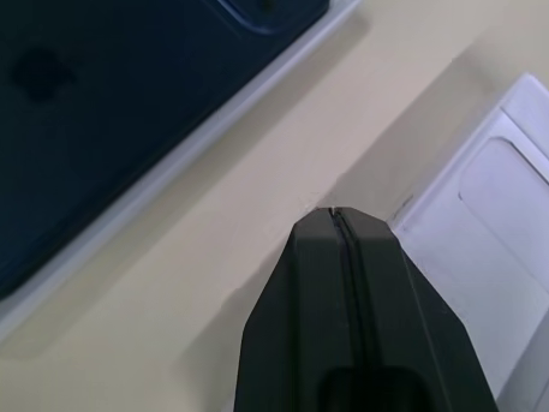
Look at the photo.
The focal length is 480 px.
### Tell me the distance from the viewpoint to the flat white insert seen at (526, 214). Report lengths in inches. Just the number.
7.7

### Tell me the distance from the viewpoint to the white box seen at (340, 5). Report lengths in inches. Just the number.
7.6

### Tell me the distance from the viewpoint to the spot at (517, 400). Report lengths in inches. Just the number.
6.8

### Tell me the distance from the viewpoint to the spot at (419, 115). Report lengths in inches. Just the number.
7.6

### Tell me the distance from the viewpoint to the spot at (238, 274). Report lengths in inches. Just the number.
6.3

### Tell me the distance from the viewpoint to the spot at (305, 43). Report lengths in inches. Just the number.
7.2

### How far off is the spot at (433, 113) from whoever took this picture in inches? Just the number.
7.6

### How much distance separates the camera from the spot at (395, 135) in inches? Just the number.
7.4

